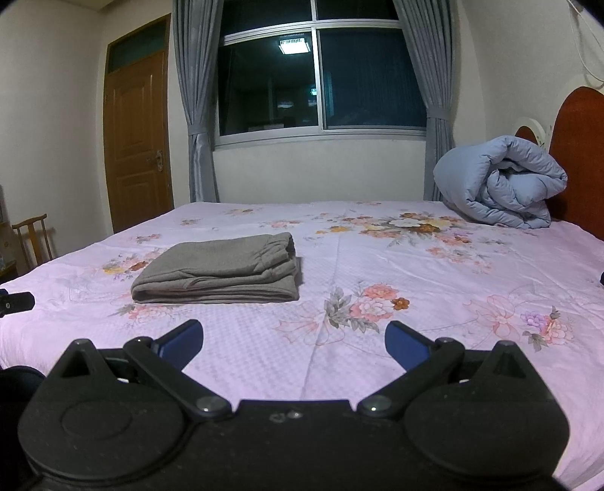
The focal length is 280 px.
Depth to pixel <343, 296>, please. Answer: around 45.2 centimeters
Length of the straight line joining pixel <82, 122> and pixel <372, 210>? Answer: around 276.9 centimeters
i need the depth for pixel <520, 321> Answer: around 31.4 centimeters
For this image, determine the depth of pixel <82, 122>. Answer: around 190.5 centimeters
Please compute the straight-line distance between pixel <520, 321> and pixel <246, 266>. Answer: around 45.3 centimeters
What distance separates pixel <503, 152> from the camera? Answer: around 73.7 centimeters
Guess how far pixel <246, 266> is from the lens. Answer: around 46.5 centimeters
